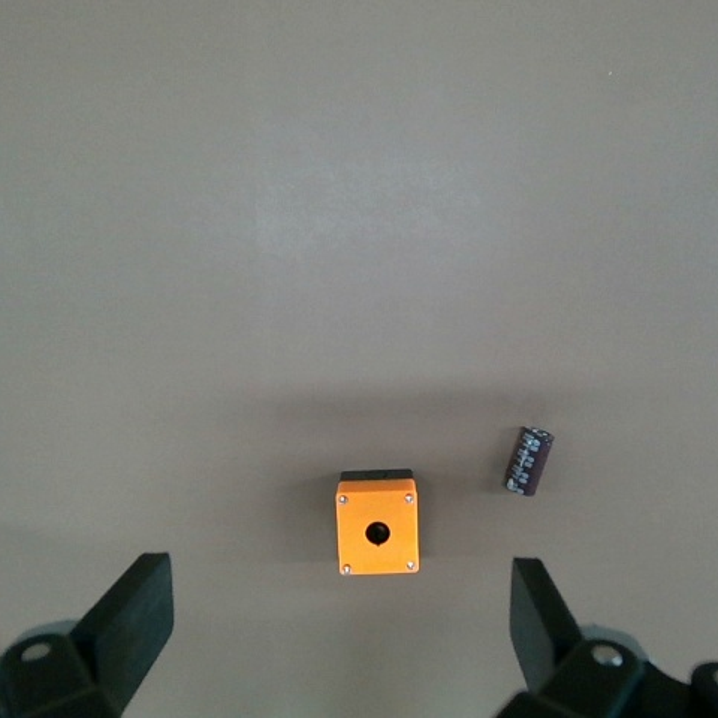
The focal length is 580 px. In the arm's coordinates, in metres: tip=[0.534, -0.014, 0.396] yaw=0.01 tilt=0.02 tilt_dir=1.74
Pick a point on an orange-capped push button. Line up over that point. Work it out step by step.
Orange-capped push button: pixel (376, 501)
Spot straight below the gripper: (371, 382)
Error right in the image ≈ 0.003 m
Error up in the image ≈ -0.099 m
Image right, in the arm's axes = (cos(yaw), sin(yaw)) = (cos(0.01), sin(0.01)) = (1.000, 0.010)
Image up, in the arm's axes = (-sin(yaw), cos(yaw)) = (-0.010, 1.000)
Move = error right × image right + error up × image up = 0.003 × (1.000, 0.010) + (-0.099) × (-0.010, 1.000) = (0.004, -0.099) m
Target = tip + move = (0.534, -0.014) + (0.004, -0.099) = (0.538, -0.113) m
Length of the move = √(0.004² + (-0.099)²) = 0.099 m
Lined up before the move (within 0.02 m)? 0.099 ≥ 0.02, so no
